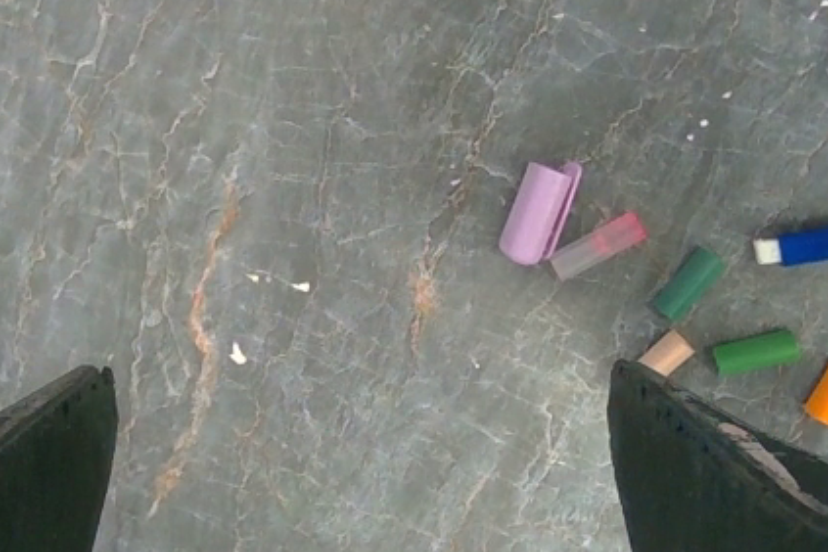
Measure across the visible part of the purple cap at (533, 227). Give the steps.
Actual span ~ 3.9 cm
Edge pixels: (520, 263), (554, 172)
Apparent span = sqrt((554 - 520)**2 + (263 - 172)**2) = 97 px
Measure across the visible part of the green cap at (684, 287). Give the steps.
Actual span ~ 3.0 cm
Edge pixels: (662, 313), (714, 254)
Apparent span = sqrt((714 - 662)**2 + (313 - 254)**2) = 79 px
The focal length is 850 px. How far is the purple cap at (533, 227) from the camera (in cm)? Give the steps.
Distance = focal length * actual span / apparent span = 850 * 3.9 / 97 = 34.2 cm
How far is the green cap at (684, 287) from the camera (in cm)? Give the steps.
Distance = focal length * actual span / apparent span = 850 * 3.0 / 79 = 32.3 cm
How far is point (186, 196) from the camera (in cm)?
40.2
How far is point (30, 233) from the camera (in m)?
0.429
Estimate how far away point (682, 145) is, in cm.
33.8
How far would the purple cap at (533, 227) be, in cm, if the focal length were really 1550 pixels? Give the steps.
Distance = focal length * actual span / apparent span = 1550 * 3.9 / 97 = 62.3 cm
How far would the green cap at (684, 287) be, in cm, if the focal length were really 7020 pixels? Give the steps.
Distance = focal length * actual span / apparent span = 7020 * 3.0 / 79 = 266.6 cm
